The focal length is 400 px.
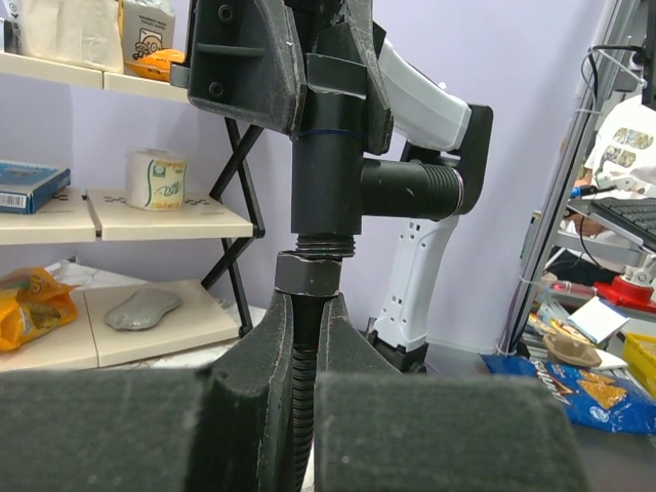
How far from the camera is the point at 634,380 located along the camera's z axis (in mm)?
815

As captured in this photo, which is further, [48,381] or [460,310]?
[460,310]

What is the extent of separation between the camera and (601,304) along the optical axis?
1.064m

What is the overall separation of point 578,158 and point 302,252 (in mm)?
771

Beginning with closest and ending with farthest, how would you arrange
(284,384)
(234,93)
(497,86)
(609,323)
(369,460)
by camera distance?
1. (369,460)
2. (284,384)
3. (234,93)
4. (497,86)
5. (609,323)

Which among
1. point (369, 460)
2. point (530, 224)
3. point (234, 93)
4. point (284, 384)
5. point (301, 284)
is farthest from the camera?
point (530, 224)

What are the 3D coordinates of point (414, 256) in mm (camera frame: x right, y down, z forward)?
(108, 7, 517)

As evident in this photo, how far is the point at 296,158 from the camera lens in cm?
12.9

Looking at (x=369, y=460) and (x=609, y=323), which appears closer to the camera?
(x=369, y=460)

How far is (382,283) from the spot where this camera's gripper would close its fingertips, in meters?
0.772

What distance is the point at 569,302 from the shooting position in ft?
4.159

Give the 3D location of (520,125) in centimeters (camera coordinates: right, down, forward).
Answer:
(36.4, -24.1, 76.5)

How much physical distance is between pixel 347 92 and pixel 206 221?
57.8 centimetres

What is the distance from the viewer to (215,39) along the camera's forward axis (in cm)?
16.5

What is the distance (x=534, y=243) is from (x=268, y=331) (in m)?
0.811

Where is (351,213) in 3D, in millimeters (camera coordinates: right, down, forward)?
(6, -12, 129)

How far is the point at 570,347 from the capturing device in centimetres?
86.3

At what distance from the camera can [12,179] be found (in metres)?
0.595

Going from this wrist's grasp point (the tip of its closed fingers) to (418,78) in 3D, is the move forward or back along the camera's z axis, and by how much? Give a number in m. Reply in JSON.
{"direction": "forward", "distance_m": 0.227}

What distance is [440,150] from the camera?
46.4cm

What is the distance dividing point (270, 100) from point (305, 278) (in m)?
0.059

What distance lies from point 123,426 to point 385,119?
0.119m

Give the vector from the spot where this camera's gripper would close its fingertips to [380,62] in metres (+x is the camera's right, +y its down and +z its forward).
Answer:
(0.047, -0.173, 0.178)

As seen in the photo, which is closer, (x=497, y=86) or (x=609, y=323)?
(x=497, y=86)

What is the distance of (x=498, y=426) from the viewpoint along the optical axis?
0.032m

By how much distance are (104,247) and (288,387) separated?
3.307 feet

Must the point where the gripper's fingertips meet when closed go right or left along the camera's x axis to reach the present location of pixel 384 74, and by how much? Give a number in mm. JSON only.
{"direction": "right", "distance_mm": 52}
